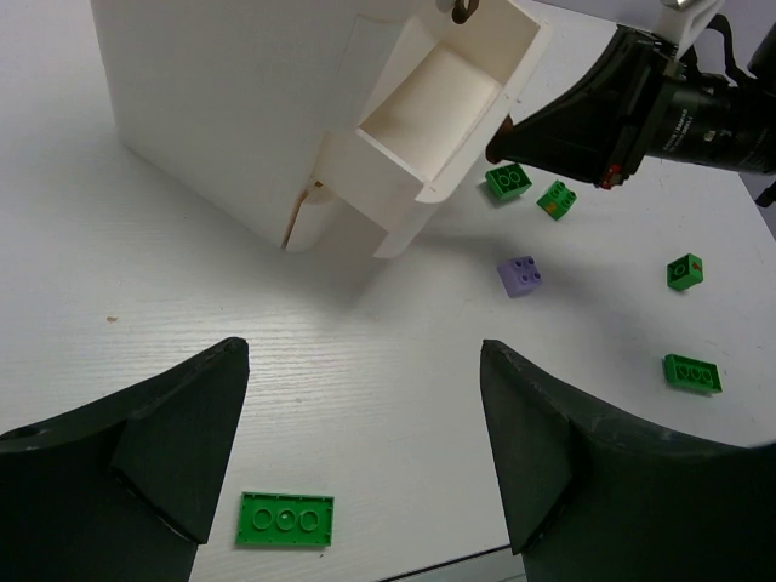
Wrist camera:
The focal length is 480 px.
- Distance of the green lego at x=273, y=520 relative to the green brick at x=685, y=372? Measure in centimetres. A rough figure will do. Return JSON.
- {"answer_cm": 44}
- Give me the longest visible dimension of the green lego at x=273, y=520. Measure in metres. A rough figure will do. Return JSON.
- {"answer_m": 0.06}
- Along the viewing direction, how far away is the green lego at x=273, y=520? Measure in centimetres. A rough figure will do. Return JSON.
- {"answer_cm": 32}
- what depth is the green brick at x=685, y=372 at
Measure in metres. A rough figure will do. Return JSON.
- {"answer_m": 0.50}
